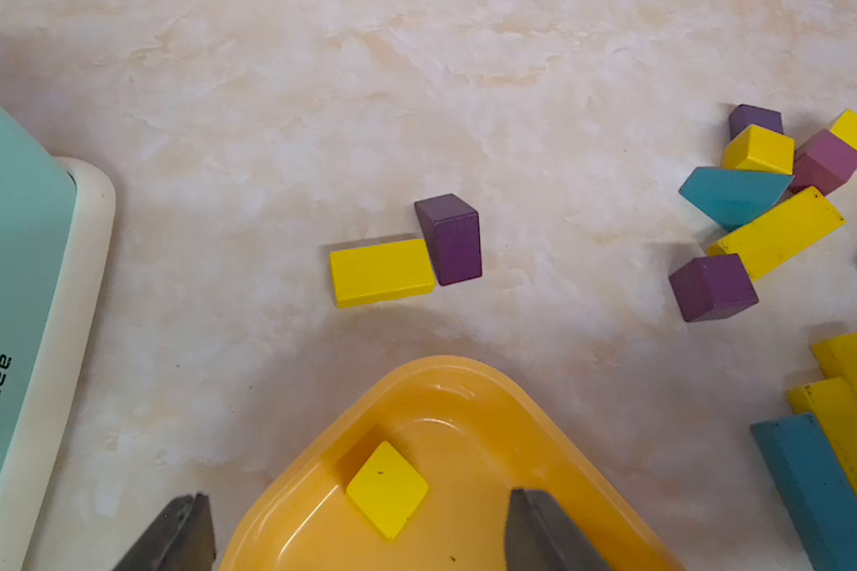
Should the gripper move to the right or to the left in order to pull away from the purple cube seen at <715, 289>?
(a) left
(b) right
a
If the gripper were moved 4 inches forward, would its fingertips stop short of the yellow building block seen at <827, 396>?
(a) No
(b) Yes
b
Which lateral direction should the yellow building block seen at <827, 396> be displaced in so that it is horizontally centred in the frame, the camera remaining stationary?
(a) right
(b) left
b
Would the fingertips undershoot the level of the purple cube seen at <715, 289> were the gripper moved 20 inches forward along its axis?
(a) Yes
(b) No
b
To drag the purple cube seen at <715, 289> across to the yellow building block seen at <827, 396>, does it go up or down in the image?
(a) up
(b) down
b
